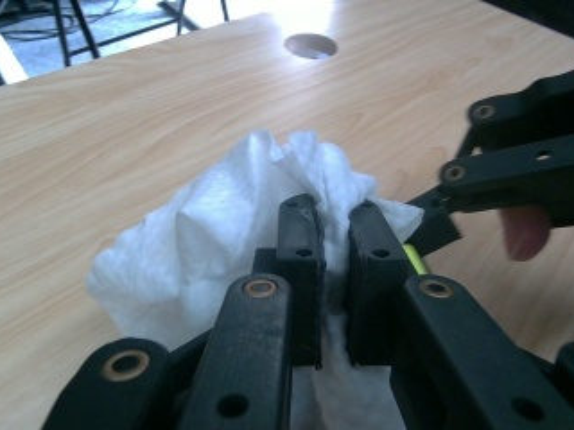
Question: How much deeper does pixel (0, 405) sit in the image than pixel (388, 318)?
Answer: About 79 millimeters.

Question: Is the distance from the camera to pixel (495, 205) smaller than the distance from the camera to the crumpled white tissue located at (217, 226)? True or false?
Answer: False.

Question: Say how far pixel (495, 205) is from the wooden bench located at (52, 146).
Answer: About 264 millimeters.

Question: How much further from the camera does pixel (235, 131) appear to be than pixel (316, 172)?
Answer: About 189 millimeters.

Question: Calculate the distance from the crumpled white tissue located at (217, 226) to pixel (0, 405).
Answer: About 137 millimeters.

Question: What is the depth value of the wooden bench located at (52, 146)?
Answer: About 259 millimeters.

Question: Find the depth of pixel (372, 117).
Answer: About 299 millimeters.

